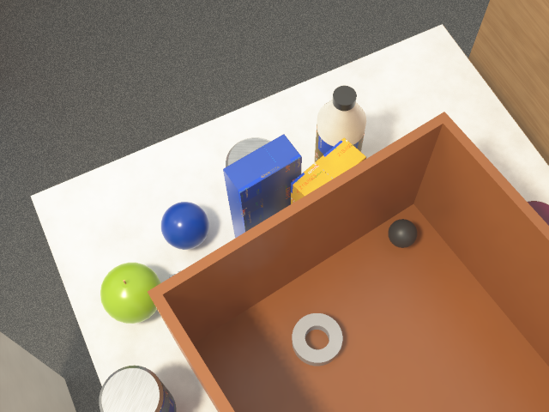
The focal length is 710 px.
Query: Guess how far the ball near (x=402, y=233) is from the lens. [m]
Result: 0.959
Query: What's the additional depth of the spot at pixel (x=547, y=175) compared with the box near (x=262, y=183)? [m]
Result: 0.218
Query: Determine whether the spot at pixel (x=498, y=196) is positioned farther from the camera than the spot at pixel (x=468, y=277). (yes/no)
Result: No.
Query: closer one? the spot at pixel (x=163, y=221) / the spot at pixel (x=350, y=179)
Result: spot at pixel (x=350, y=179)
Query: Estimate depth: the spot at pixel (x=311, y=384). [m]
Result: 0.912
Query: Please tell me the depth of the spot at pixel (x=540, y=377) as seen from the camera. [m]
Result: 0.910
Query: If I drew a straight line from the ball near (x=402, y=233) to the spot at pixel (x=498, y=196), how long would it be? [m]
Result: 0.184
